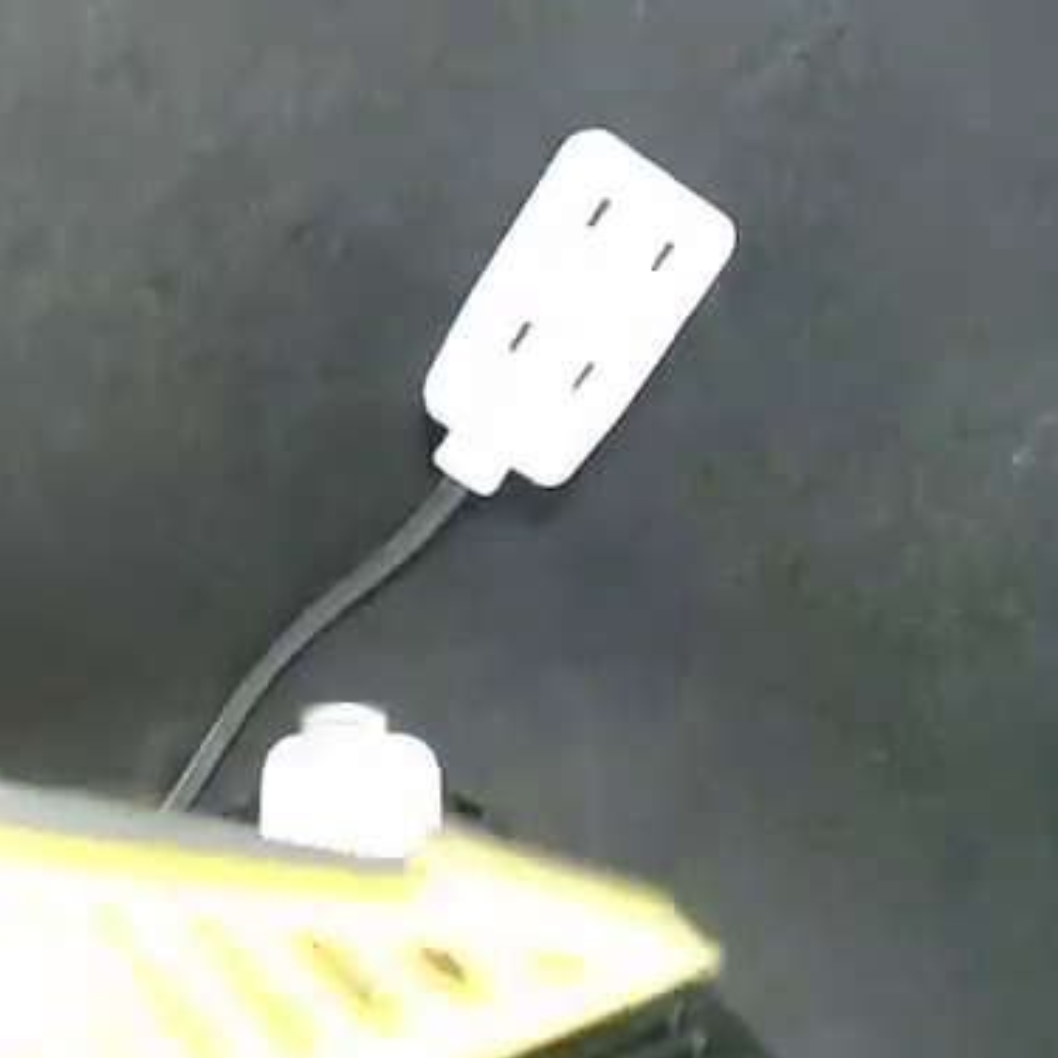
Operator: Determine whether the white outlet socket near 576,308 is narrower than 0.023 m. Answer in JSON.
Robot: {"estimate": false}
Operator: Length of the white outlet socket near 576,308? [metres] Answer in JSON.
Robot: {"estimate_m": 0.061}
